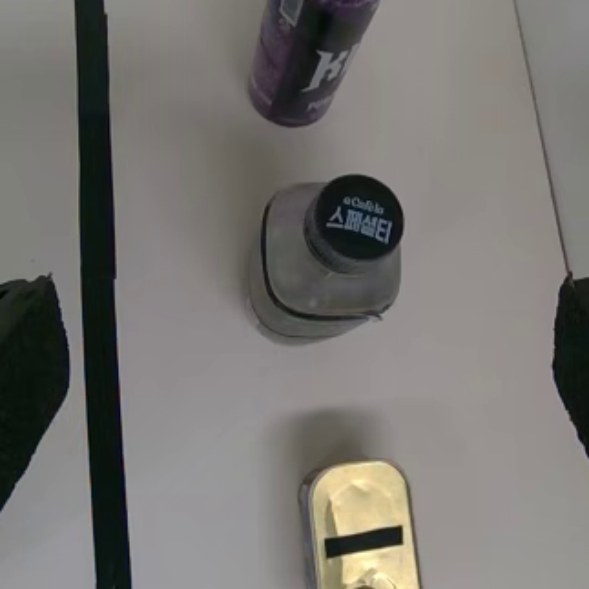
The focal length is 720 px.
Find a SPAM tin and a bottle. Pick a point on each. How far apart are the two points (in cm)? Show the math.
SPAM tin: pixel (365, 568), depth: about 37.5 cm
Bottle: pixel (296, 290), depth: about 32.4 cm
Difference in the image plane: about 15.2 cm
Depth difference = 37.5 - 32.4 = 5.1 cm
Straight-line distance = sqrt(difference in the image plane^2 + depth difference^2) = sqrt(15.2^2 + 5.1^2) = 16.0 cm
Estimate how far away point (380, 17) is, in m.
0.523
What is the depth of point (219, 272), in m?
0.442
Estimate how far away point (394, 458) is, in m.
0.439
